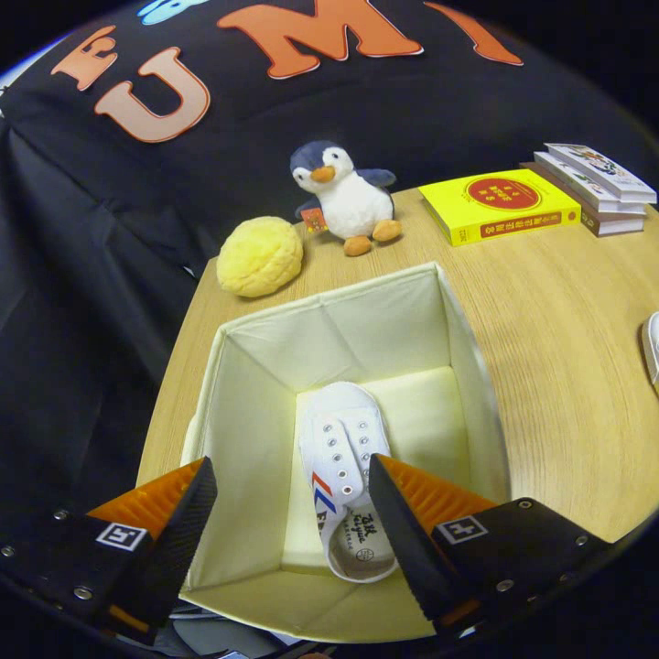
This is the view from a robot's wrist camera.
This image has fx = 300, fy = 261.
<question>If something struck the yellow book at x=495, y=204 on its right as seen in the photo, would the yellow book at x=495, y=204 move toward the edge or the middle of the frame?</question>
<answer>the middle</answer>
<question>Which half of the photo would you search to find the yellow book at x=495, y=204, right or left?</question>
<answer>right</answer>
